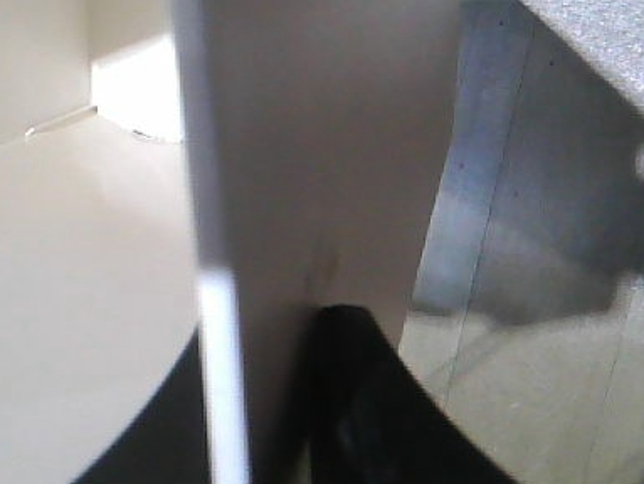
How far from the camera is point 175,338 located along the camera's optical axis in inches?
14.27

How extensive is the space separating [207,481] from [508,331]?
706mm

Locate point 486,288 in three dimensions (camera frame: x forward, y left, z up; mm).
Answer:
(757, -147, -40)

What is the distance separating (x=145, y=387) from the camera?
319 millimetres

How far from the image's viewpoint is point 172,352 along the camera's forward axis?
0.349 m

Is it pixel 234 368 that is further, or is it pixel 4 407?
pixel 4 407

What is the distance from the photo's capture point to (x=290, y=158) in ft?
0.386

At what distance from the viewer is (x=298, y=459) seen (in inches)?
4.51

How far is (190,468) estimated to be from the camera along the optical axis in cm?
7.8

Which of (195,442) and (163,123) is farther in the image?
(163,123)

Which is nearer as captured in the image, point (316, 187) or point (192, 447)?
point (192, 447)

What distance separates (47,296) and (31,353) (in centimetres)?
4.7

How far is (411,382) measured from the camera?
3.74 inches

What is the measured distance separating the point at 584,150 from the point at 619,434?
0.798 feet

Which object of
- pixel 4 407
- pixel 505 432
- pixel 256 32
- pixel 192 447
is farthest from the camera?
pixel 505 432

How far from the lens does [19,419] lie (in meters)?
0.296

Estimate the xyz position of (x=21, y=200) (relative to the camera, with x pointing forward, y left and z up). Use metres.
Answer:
(0.459, 0.168, 0.023)

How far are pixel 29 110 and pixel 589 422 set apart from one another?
0.527m

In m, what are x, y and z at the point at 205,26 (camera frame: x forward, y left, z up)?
(0.088, 0.012, 0.023)

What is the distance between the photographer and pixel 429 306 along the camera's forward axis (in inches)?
30.86

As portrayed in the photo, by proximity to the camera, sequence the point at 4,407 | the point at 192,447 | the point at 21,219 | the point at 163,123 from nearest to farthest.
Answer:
the point at 192,447
the point at 4,407
the point at 21,219
the point at 163,123

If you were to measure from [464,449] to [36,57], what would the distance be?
50.2 centimetres

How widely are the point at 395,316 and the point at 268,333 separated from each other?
12.6 cm
